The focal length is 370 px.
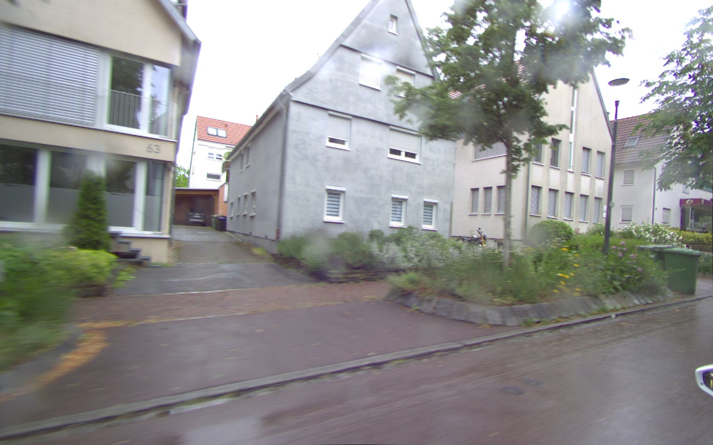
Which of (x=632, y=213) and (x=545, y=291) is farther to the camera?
(x=632, y=213)

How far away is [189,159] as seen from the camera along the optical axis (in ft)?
153

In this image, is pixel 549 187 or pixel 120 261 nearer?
pixel 120 261

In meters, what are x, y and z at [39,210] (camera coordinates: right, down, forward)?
(-8.25, -0.38, 9.42)

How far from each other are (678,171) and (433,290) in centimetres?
1433

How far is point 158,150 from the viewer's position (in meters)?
10.6

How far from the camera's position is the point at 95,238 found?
29.4ft

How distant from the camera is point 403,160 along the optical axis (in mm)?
15033

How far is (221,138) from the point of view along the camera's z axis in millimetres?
41453

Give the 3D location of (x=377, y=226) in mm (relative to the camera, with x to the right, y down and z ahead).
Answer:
(743, 60, 14485)

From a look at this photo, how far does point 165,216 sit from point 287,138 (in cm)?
487

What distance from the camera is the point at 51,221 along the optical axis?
957 centimetres

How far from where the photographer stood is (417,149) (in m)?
15.5

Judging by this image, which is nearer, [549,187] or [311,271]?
[311,271]

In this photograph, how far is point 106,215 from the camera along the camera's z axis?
10.1 meters

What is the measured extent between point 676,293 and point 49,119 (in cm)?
1574

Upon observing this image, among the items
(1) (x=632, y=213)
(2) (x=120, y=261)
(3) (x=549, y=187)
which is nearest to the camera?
(2) (x=120, y=261)

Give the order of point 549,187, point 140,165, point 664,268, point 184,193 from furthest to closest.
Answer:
point 184,193
point 549,187
point 140,165
point 664,268

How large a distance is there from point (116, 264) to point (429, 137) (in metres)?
7.55

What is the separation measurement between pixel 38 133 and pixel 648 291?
48.9 feet

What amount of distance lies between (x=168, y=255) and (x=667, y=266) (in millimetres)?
13476

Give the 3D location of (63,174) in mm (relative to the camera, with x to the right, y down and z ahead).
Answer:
(-10550, -1747, 13039)

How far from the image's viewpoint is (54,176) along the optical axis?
12.9 metres
